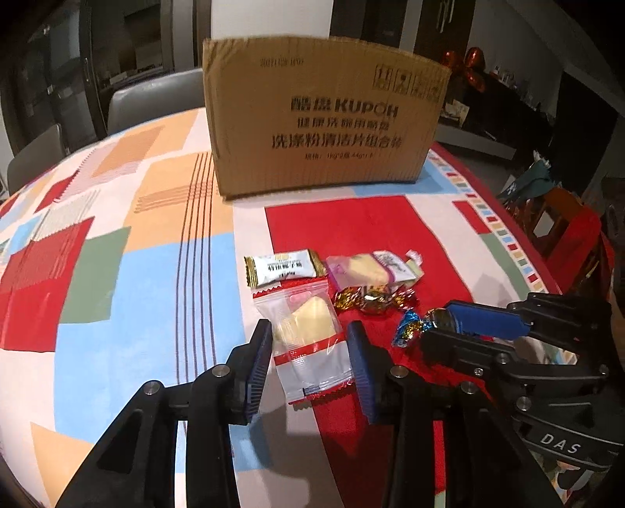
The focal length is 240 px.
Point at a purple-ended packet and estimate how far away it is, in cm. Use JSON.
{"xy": [374, 267], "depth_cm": 16.3}
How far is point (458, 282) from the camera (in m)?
0.183
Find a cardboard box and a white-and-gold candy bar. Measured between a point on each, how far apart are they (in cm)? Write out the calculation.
Cardboard box: pixel (324, 113), depth ~ 17.2 cm
White-and-gold candy bar: pixel (283, 267), depth ~ 16.6 cm
Offset in the image plane ~ 13.3 cm
Depth offset = 17.2 - 16.6 = 0.6 cm
Straight-line distance = sqrt(offset in the image plane**2 + depth offset**2) = sqrt(13.3**2 + 0.6**2) = 13.3 cm
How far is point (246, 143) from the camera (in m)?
0.176
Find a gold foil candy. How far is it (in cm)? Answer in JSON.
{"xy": [370, 299], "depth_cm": 14.8}
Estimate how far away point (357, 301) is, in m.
0.153
